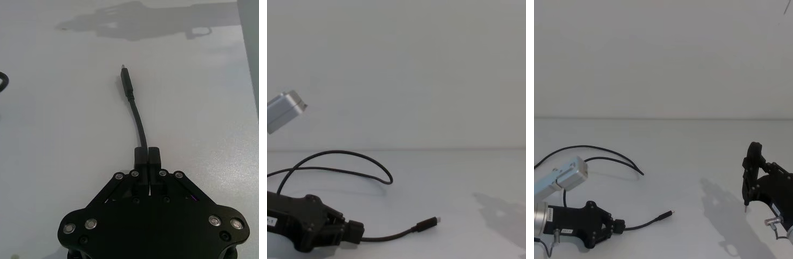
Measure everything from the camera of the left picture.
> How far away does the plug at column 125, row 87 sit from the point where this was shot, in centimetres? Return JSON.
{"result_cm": 21.5}
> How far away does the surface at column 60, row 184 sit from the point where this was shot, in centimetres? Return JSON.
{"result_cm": 16.8}
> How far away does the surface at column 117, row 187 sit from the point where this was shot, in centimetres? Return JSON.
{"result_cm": 14.4}
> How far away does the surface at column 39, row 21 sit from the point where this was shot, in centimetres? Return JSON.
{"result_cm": 30.2}
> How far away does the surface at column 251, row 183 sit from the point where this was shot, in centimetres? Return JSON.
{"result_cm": 16.1}
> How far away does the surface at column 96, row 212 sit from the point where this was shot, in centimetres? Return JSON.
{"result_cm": 11.1}
